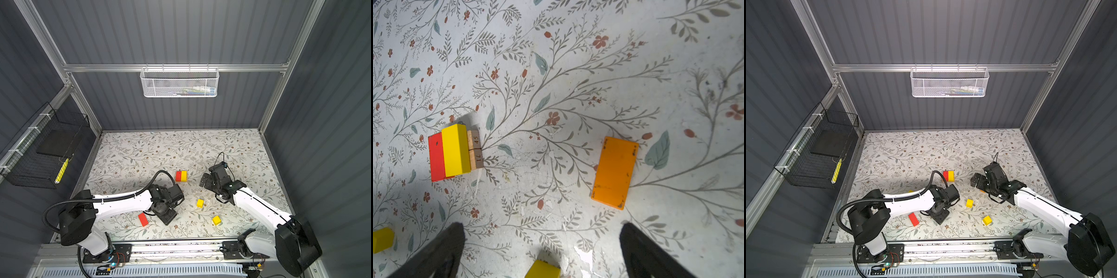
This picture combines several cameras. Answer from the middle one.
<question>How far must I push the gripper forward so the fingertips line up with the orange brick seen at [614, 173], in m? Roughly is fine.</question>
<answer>0.06 m</answer>
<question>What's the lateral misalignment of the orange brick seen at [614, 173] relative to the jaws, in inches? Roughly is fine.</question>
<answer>right: 3 in</answer>
